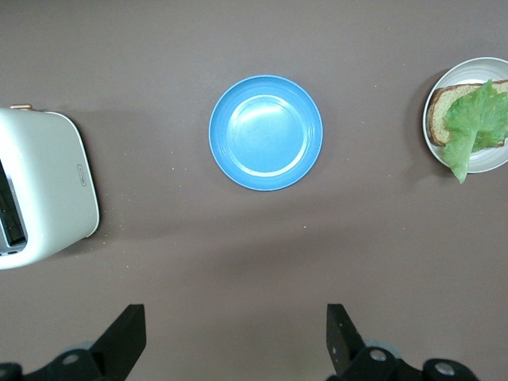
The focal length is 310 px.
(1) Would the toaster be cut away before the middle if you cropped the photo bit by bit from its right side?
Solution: no
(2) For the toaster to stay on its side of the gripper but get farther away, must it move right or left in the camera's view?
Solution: left
